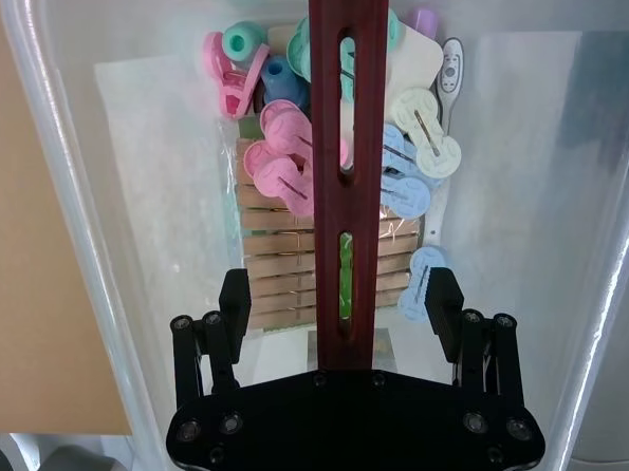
Estimate the distance that separates the surface at [469, 117] and the surface at [393, 407]. Tell me briefly.
Answer:
The straight-line distance between the surface at [469, 117] and the surface at [393, 407] is 19.6 cm.
Estimate the distance that separates the surface at [108, 363] and the surface at [370, 409]. Tell me briefly.
Answer:
The straight-line distance between the surface at [108, 363] and the surface at [370, 409] is 40.1 cm.
Estimate the distance that separates the surface at [186, 62] and the surface at [260, 245]. Tell me briefly.
Answer:
The straight-line distance between the surface at [186, 62] and the surface at [260, 245] is 11.2 cm.
Tell me how far into the scene the surface at [370, 409] sits, measured from the camera. Tell me briefly.
Answer:
The surface at [370, 409] sits 11.4 cm from the camera.
Compute the depth of the surface at [275, 394] in camera coordinates. Tell me briefly.
Answer:
The surface at [275, 394] has a depth from the camera of 11.9 cm.
What's the distance from my viewpoint to the surface at [108, 363]? Tell me briefly.
Answer:
The surface at [108, 363] lies at roughly 42.9 cm from the camera.
Does the gap between the lens and the surface at [393, 407] exceed 15 cm?
Answer:
no
